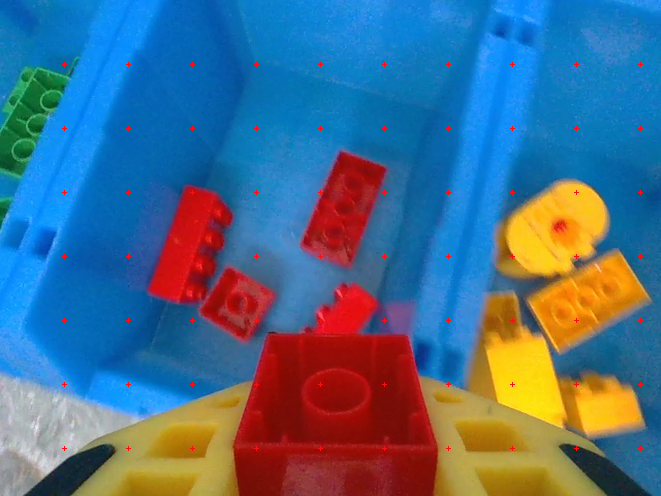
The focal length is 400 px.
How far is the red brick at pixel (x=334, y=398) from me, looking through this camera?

8.0cm.

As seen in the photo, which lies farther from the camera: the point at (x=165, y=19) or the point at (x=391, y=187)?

The point at (x=391, y=187).

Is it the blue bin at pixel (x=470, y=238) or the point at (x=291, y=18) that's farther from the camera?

The point at (x=291, y=18).

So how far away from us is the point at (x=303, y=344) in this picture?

8.4cm.

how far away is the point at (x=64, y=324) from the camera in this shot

15.9cm.

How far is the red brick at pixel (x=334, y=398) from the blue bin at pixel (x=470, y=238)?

8.9cm.

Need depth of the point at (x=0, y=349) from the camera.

15.4cm.

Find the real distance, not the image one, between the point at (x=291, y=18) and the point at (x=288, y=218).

11.3cm.

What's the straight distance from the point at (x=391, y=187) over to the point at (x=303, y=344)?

19.2cm.

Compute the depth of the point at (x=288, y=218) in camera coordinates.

25.7cm.

